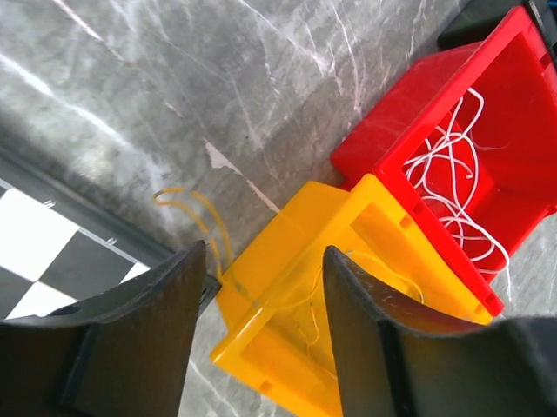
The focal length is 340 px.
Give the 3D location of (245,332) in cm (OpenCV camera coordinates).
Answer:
(-1.5, 5.7, 16.0)

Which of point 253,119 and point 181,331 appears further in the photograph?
point 253,119

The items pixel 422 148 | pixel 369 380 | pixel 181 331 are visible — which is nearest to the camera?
pixel 369 380

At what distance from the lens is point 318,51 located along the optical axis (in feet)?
0.734

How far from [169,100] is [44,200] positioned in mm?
86

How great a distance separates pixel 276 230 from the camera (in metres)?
0.221

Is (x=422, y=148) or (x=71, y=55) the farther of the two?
(x=422, y=148)

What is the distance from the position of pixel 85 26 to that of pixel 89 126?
52 mm

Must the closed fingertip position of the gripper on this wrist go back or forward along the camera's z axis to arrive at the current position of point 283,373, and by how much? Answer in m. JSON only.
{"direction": "forward", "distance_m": 0.039}

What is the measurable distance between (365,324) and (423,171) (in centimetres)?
21.4

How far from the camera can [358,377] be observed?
0.085 m

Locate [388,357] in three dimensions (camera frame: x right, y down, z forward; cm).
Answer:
(2.0, 2.7, 6.2)

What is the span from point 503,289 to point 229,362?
0.305m

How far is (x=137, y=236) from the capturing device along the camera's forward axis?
0.634ft

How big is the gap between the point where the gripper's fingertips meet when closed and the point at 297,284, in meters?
0.028

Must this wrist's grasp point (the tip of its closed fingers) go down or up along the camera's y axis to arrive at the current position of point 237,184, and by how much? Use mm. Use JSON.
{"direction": "up", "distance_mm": 35}

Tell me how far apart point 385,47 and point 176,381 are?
24.0 centimetres

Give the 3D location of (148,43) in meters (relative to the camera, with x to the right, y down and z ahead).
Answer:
(-0.073, -0.095, 0.190)

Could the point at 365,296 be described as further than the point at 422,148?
No

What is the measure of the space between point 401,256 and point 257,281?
0.097 m

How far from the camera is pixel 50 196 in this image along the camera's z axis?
0.173 m

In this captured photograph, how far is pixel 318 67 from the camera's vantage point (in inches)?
8.90

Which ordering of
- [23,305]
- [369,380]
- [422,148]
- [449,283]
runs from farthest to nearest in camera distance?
[422,148], [449,283], [23,305], [369,380]

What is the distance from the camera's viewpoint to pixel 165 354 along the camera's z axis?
0.099 meters

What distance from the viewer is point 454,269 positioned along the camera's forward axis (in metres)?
0.201

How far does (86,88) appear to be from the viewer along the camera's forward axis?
185mm

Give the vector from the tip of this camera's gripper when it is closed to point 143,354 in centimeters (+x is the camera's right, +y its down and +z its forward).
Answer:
(-2.7, 1.7, -6.7)
